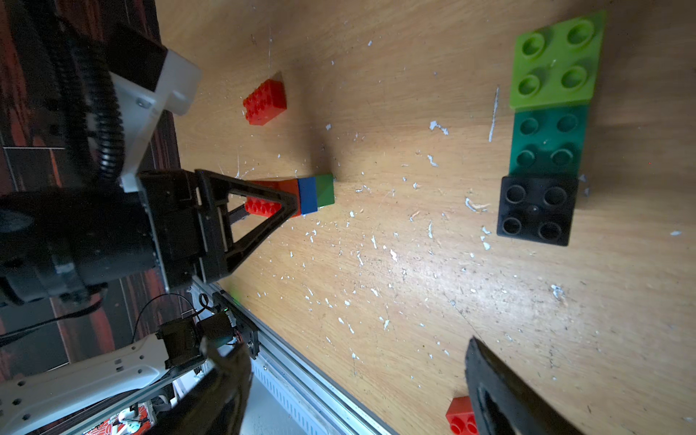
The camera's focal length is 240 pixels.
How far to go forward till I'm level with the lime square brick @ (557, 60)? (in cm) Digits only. 6.4
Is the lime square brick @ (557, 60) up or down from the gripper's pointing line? up
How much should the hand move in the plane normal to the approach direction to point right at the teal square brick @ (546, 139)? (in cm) right: 10.2, then up: 6.4
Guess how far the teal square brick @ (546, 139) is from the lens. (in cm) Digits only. 13.0
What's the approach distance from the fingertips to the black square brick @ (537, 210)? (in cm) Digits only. 4.9
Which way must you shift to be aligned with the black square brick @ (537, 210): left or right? right
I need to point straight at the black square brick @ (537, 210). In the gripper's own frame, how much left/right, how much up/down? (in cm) right: 9.2, then up: 3.5
